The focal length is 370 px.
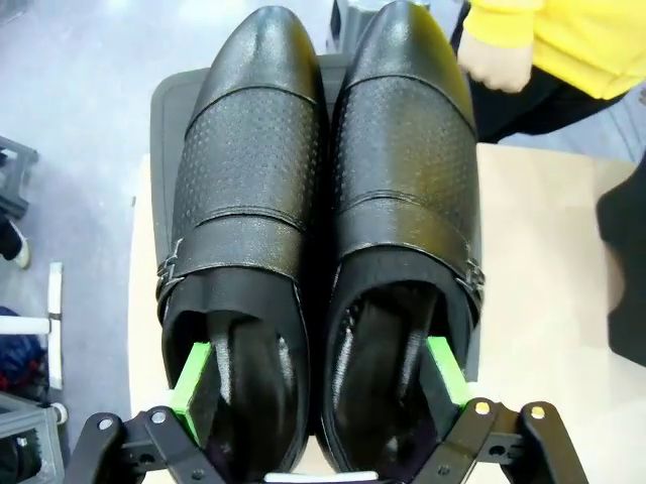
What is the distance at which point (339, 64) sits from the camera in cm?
20.8

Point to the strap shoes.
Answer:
(323, 180)

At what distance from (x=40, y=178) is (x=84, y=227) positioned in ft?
1.318

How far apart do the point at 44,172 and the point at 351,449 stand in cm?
178.2

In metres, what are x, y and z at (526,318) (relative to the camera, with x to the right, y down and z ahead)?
(0.190, 0.066, 0.300)

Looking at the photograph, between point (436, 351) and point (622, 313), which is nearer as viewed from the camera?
point (436, 351)

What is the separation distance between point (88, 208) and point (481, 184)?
145.3 cm

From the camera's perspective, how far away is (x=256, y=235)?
0.130 metres

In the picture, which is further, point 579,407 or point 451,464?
point 579,407

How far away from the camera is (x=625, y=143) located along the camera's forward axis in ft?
3.812

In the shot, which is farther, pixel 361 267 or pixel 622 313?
pixel 622 313

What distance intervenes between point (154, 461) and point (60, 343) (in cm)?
152.8

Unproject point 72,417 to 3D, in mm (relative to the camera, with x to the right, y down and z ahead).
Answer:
(-1017, 694, 1124)

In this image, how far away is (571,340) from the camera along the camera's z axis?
0.966ft

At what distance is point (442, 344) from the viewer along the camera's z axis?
0.121m

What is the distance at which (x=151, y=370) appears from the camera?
29.7 centimetres

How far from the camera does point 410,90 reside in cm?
14.7

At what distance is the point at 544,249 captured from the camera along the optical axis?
1.022 feet
